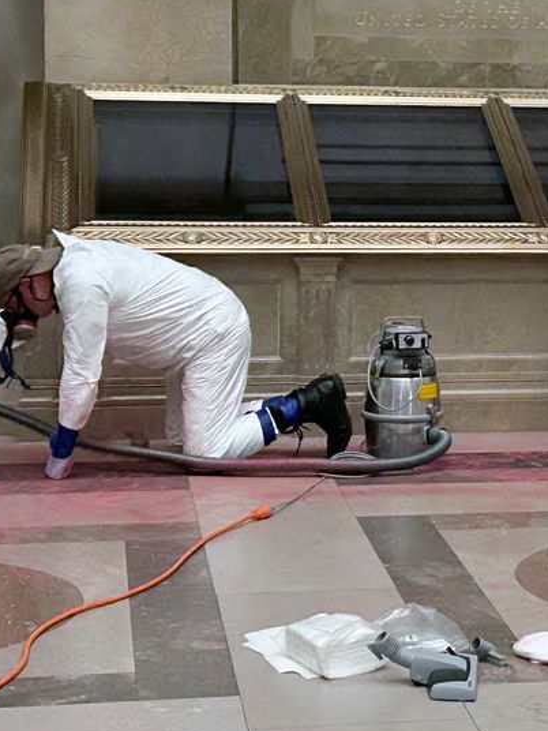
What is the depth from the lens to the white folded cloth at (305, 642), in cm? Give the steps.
Opposite edges: (243, 641), (380, 631)
True span across the view ≈ 36.0 cm
Span in pixels = √((380 - 243)² + (641 - 631)²) = 137 px
Focal length ≈ 1850 px
Distance = focal length × true span / span in pixels = 1850 × 36.0 / 137 = 486.1 cm
